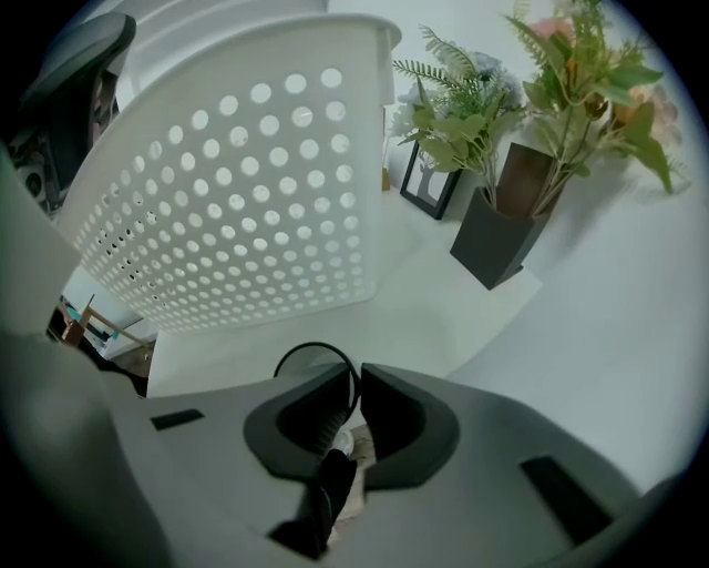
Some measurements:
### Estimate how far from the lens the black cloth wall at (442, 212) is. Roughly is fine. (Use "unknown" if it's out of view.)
unknown

### Report the depth value at pixel (356, 303). Roughly is fine.
Approx. 196mm

### If you stretched a string from pixel (469, 359) straight to pixel (350, 279), how long would it be? Roughly is fine.
Approx. 147mm

### At which pixel can you see the basket wall, and how far away, in mm? (Use "unknown" if it's out of view.)
(243, 188), 77mm

